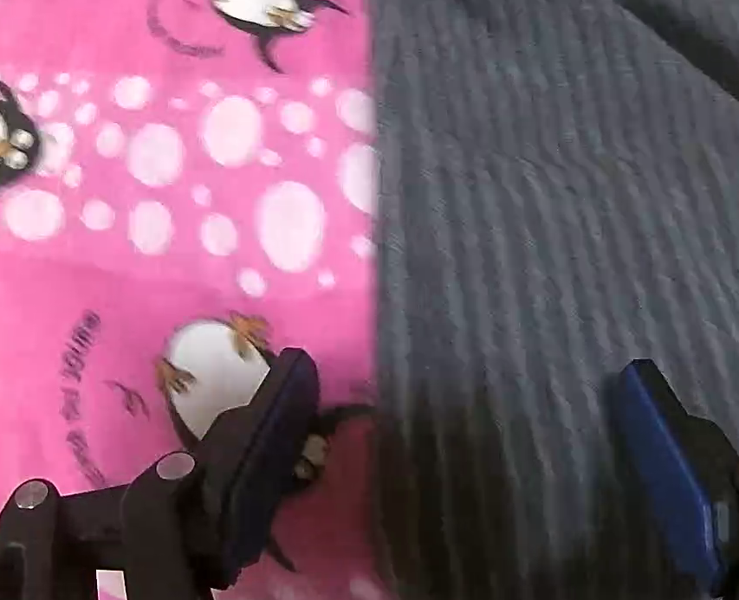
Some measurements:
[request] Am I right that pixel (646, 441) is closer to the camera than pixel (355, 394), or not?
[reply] yes
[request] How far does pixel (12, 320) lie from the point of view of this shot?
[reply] 10.9 centimetres
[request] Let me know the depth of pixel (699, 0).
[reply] 14.4 centimetres
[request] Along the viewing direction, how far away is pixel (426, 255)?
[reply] 12.7 centimetres
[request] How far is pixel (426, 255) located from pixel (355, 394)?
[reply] 3.7 centimetres
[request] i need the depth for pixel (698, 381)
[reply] 11.0 centimetres
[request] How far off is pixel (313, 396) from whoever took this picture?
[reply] 11.1 centimetres
